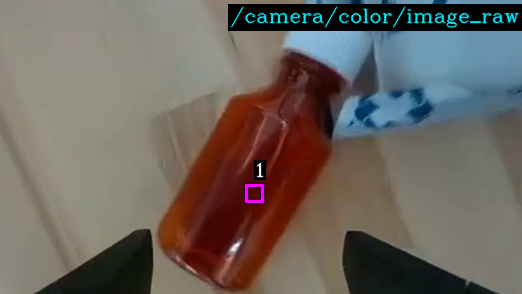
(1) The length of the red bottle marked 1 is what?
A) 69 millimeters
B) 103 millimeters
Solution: B)
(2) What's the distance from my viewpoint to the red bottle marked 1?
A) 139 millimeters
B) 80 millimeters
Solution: A)
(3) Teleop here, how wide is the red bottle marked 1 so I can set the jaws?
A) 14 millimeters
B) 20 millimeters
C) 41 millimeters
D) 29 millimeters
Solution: C)
